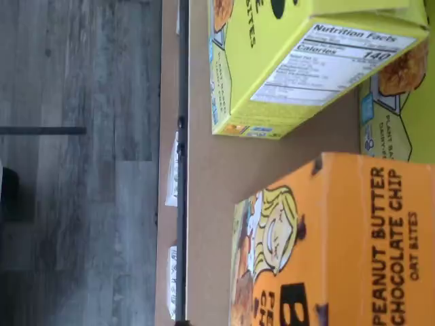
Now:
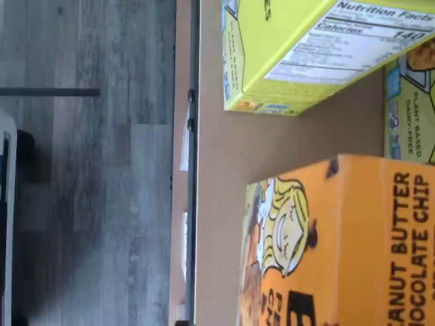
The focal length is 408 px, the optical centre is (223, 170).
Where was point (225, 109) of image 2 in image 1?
[213, 133]
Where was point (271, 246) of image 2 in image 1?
[262, 252]
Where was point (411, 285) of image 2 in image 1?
[391, 267]
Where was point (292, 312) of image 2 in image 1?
[285, 304]
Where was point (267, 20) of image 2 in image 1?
[252, 46]
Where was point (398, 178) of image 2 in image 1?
[374, 172]
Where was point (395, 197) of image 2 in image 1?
[373, 189]
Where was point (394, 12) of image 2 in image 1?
[363, 33]
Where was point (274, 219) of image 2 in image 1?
[264, 226]
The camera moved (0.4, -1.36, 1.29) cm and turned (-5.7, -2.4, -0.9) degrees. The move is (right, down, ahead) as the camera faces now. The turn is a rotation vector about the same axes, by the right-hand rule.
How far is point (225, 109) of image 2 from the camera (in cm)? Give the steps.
In image 1: (213, 133)
Lens distortion: small
Without the rotation = (213, 133) rotated by (5.7, 2.4, 0.9) degrees = (231, 92)
Disparity in y = 92 - 109 = -17 px
Pixels from centre = 92 - 170 = -78 px
Depth = (focal length * move down - pixels from centre * move ahead) / disparity = (408 * (-1.36) - (-78) * 1.29) / (-17) = (-554.88 - (-100.62)) / (-17) = -454.26 / (-17) = 26.7 cm
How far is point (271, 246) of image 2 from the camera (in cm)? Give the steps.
In image 1: (262, 252)
Lens distortion: small
Without the rotation = (262, 252) rotated by (5.7, 2.4, 0.9) degrees = (278, 211)
Disparity in y = 211 - 246 = -35 px
Pixels from centre = 211 - 170 = 41 px
Depth = (focal length * move down - pixels from centre * move ahead) / disparity = (408 * (-1.36) - 41 * 1.29) / (-35) = (-554.88 - 52.89) / (-35) = -607.77 / (-35) = 17.4 cm
